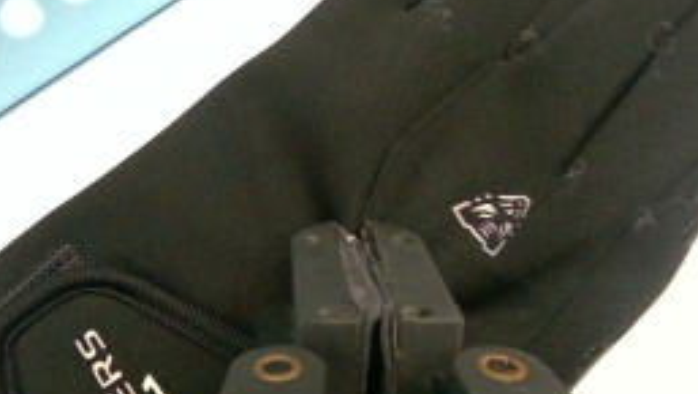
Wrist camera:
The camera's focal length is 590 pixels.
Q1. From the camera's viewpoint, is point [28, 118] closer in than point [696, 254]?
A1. No

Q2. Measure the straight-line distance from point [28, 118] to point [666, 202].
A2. About 14.4 cm

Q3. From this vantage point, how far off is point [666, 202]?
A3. About 10.2 cm

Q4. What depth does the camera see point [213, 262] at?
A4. About 9.4 cm

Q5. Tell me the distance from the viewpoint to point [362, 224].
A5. About 10.2 cm

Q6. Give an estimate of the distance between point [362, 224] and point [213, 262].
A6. About 2.6 cm

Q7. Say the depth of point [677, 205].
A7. About 10.1 cm

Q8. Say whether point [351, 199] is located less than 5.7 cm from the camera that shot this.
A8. No

